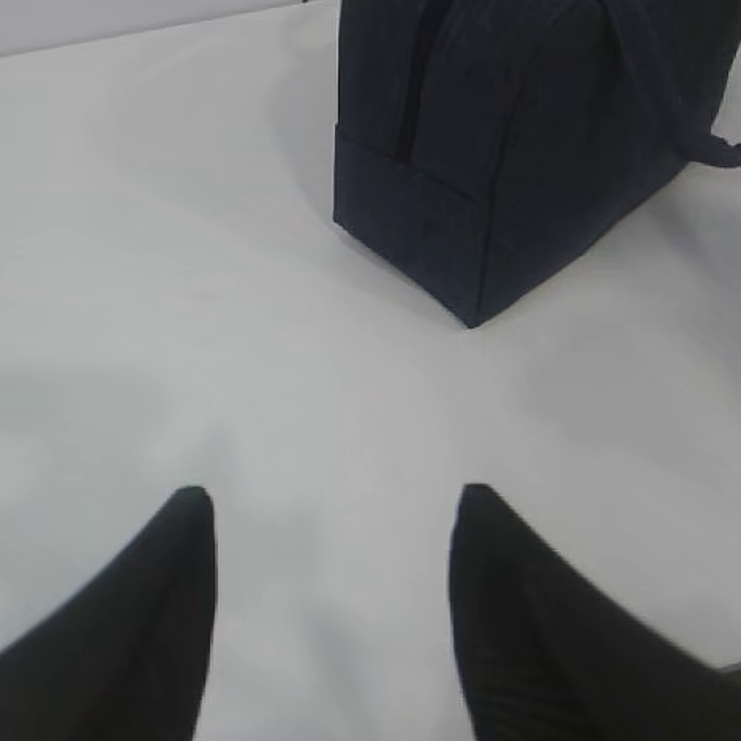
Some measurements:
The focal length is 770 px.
If the gripper were to line up with the zipper seen at 432,13, would it shift left or right?

Right.

does the gripper need to shift right to line up with the bag handle seen at 650,68

Yes.

How far is the bag handle seen at 650,68 displaced vertically from the end effector's aim, in the end effector frame, in mm?

60mm up.

Along the direction of approach, how far does the zipper seen at 432,13 lie ahead of the tips, in mm?

About 250mm.

Distance the end effector must still advance to draw even with the bag handle seen at 650,68, in mm?

About 237mm.

